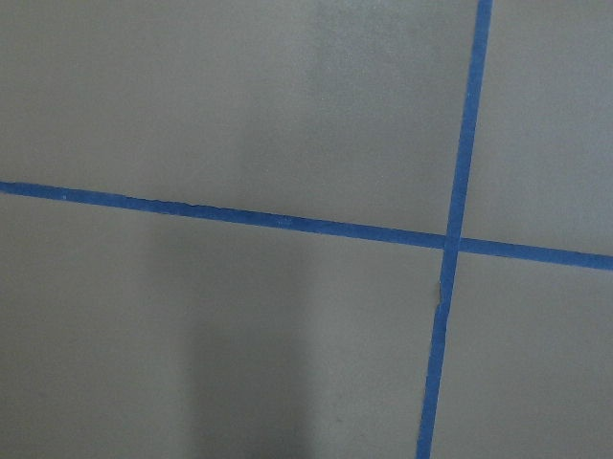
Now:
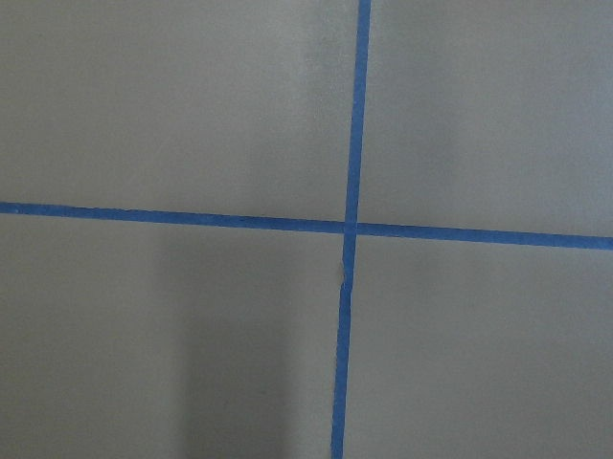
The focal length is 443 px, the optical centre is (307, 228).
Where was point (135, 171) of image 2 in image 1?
[204, 161]
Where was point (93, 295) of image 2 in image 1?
[151, 299]
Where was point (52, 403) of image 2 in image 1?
[102, 415]
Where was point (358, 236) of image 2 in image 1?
[460, 253]
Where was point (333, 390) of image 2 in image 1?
[419, 423]
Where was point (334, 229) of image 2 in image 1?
[432, 242]
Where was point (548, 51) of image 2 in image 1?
out of view
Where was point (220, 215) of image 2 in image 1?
[301, 218]
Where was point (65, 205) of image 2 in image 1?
[122, 195]
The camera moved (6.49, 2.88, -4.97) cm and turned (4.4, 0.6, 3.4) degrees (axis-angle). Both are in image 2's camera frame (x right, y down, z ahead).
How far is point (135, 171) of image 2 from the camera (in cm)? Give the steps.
In image 1: (204, 161)
Lens distortion: small
Without the rotation = (204, 161) rotated by (-4.4, -0.6, -3.4) degrees = (197, 202)
Parallax in x = 197 − 135 = 62 px
Pixels from centre = 197 − 307 = -110 px
Depth = (focal length × move right − pixels from centre × move ahead) ÷ parallax = (443 × 6.49 − (-110) × (-4.97)) ÷ 62 = (2875.07 − 546.7) ÷ 62 = 2328.37 ÷ 62 = 37.6 cm
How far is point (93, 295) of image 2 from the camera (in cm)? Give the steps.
In image 1: (151, 299)
Lens distortion: small
Without the rotation = (151, 299) rotated by (-4.4, -0.6, -3.4) degrees = (149, 344)
Parallax in x = 149 − 93 = 56 px
Pixels from centre = 149 − 307 = -158 px
Depth = (focal length × move right − pixels from centre × move ahead) ÷ parallax = (443 × 6.49 − (-158) × (-4.97)) ÷ 56 = (2875.07 − 785.26) ÷ 56 = 2089.81 ÷ 56 = 37.3 cm
